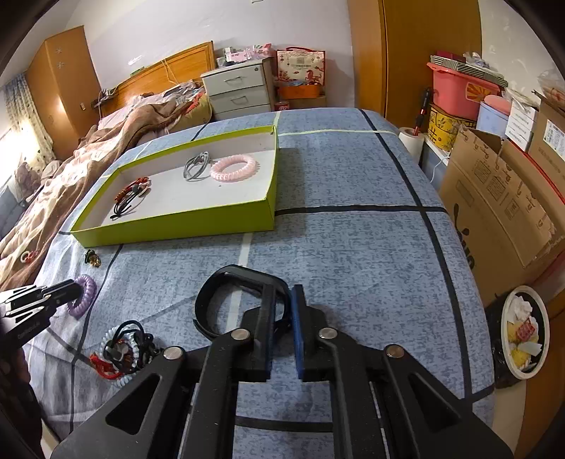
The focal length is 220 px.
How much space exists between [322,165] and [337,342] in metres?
0.198

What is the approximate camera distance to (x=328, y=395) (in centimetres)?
9.4

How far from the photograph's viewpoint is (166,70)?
1.230m

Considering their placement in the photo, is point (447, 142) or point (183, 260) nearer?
point (183, 260)

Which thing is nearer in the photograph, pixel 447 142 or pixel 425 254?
pixel 425 254

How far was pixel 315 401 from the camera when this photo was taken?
0.093 metres

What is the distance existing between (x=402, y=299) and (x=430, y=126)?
1027mm

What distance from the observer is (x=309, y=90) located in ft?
4.191

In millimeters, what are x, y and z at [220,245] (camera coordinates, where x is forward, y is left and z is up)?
(176, 50, -7)

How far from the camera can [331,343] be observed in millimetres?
72

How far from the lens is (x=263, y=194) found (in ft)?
0.686

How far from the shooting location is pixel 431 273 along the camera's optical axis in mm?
129

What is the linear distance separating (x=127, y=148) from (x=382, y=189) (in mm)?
871

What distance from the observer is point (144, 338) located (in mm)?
113

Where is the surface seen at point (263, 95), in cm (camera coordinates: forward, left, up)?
(113.3, 10.5, 87.1)

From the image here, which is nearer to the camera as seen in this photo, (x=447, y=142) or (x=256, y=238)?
(x=256, y=238)

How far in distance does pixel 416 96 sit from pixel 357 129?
0.814 metres
